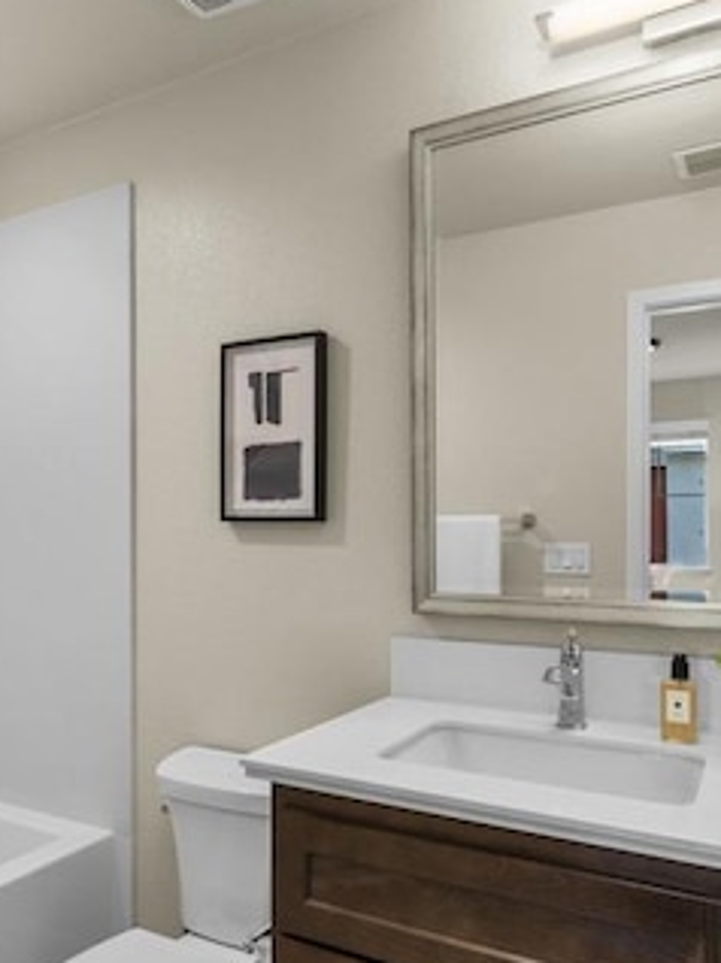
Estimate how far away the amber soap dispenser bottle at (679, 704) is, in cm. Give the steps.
Edges: (677, 653), (679, 743)
Real size ≈ 15.3 cm
Size in pixels = sqrt((679 - 677)^2 + (743 - 653)^2) = 90 px
Focal length ≈ 850 px
Depth = focal length * real size / size in pixels = 850 * 15.3 / 90 = 144.5 cm
